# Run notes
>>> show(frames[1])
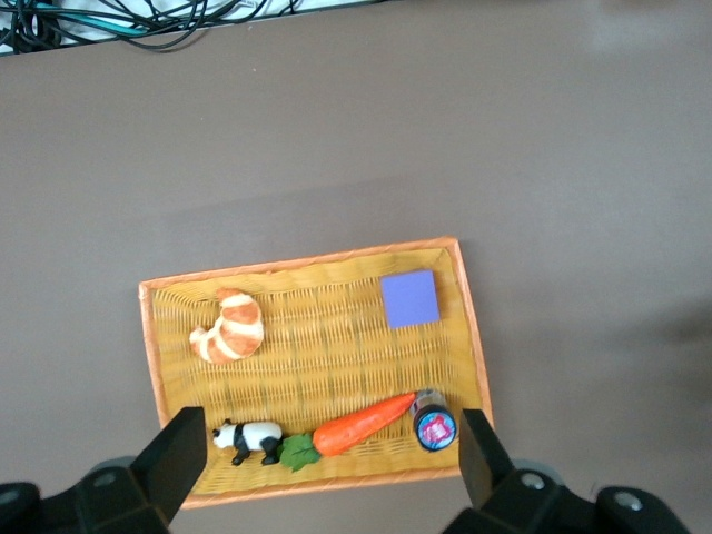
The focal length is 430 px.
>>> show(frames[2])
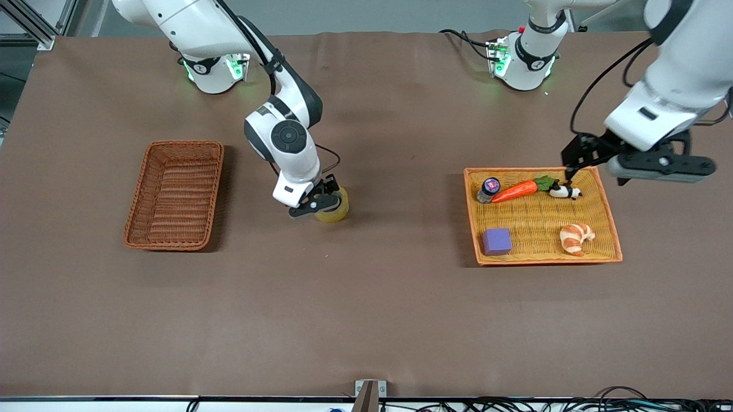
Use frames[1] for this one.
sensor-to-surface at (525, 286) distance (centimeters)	57.3
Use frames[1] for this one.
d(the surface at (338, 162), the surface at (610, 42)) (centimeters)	39.6
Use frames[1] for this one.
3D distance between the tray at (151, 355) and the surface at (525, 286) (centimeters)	48.4
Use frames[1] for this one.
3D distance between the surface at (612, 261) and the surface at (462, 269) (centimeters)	22.4
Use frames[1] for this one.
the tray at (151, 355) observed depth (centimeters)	52.4
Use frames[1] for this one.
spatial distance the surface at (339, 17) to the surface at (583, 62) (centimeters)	33.3
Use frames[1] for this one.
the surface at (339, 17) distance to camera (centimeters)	58.2
